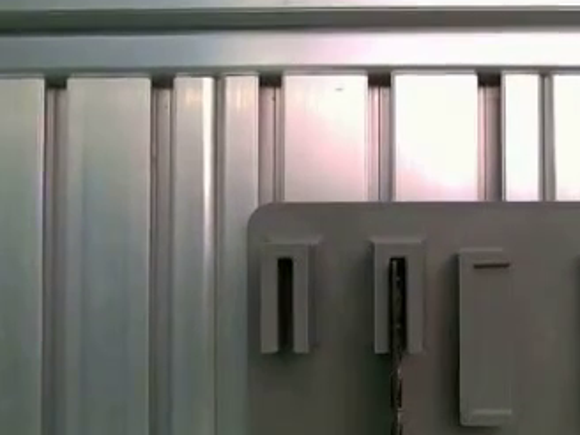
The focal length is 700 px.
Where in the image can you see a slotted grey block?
(414, 301)

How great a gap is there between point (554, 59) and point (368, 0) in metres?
0.070

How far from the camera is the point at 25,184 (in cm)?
26.3

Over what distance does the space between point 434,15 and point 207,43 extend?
0.269ft

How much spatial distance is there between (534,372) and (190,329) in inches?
4.83

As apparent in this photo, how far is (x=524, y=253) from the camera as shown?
236 mm

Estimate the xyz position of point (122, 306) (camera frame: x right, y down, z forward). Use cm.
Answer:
(-6.0, 3.2, 25.8)

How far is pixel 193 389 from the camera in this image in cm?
25.4

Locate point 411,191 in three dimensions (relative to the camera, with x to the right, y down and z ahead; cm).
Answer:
(4.3, -0.9, 24.8)

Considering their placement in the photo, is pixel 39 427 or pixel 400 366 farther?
pixel 39 427

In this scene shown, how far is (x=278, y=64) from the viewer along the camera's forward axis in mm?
255

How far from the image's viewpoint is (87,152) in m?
0.261

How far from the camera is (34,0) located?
0.263 m

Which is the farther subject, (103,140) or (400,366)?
(103,140)

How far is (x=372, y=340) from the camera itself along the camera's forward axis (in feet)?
0.790

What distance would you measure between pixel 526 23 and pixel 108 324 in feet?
0.608

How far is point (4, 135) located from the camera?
26.5cm
